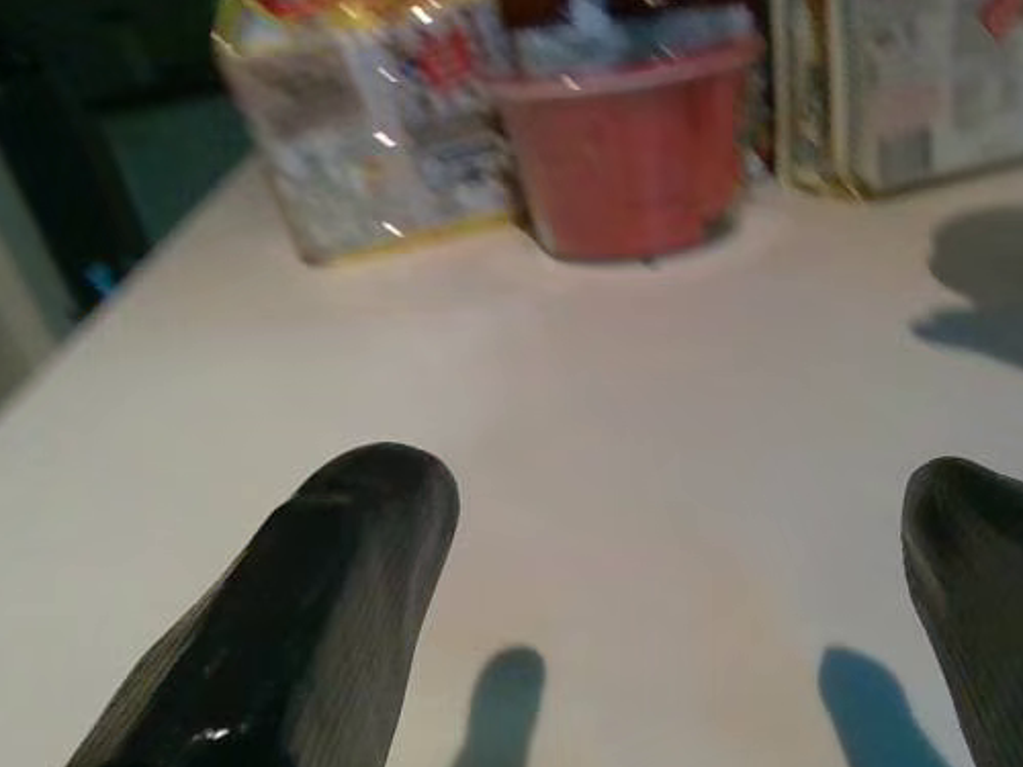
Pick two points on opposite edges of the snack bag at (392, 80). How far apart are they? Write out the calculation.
Real span ≈ 13.7 cm
Edges: (245, 114), (509, 54)
Apparent span = sqrt((509 - 245)^2 + (114 - 54)^2) = 271 px
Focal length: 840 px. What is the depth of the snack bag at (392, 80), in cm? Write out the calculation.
Depth = focal length * real span / apparent span = 840 * 13.7 / 271 = 42.5 cm
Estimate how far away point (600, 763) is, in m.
0.153
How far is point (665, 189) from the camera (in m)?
0.372
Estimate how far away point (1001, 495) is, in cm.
8.5
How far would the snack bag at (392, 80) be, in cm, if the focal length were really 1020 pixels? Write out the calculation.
Depth = focal length * real span / apparent span = 1020 * 13.7 / 271 = 51.6 cm
